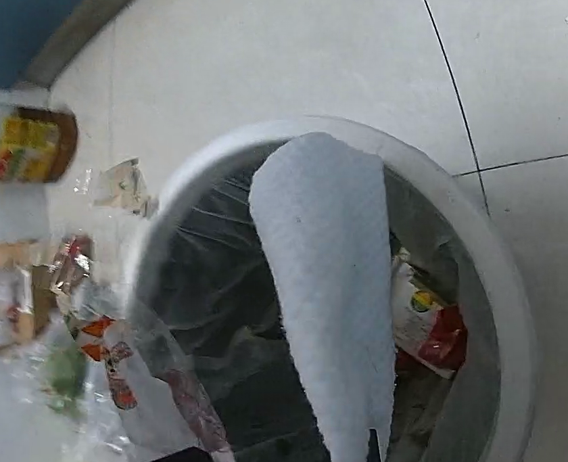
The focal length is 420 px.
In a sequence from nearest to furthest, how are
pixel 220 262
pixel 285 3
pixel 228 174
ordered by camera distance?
pixel 228 174 < pixel 220 262 < pixel 285 3

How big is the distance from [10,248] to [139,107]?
336 millimetres

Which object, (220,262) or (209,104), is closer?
(220,262)

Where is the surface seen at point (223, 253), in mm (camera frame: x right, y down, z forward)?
(-40, 14, 277)

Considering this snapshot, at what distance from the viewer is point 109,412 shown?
0.57 meters

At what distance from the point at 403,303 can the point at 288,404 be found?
0.408 ft

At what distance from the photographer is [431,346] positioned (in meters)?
0.32

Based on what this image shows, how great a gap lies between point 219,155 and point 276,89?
12.03 inches

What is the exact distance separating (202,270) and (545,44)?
14.43 inches

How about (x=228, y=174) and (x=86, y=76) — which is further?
(x=86, y=76)

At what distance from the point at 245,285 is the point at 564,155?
29.4 cm

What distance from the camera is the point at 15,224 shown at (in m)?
0.81

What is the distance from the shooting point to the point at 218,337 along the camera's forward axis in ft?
0.91

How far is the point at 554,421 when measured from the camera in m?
0.29

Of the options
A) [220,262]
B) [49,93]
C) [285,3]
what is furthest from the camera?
[49,93]

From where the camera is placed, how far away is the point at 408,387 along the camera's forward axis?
0.33 m

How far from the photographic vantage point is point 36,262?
0.65 meters

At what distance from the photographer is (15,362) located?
57.4cm

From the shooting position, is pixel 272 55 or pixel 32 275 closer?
pixel 272 55

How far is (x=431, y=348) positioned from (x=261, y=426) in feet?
0.50

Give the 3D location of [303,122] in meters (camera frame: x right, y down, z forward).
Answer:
(0.007, -0.047, 0.175)

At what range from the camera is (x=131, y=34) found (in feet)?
2.28

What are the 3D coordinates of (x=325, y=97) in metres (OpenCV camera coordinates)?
(0.041, -0.149, 0.448)
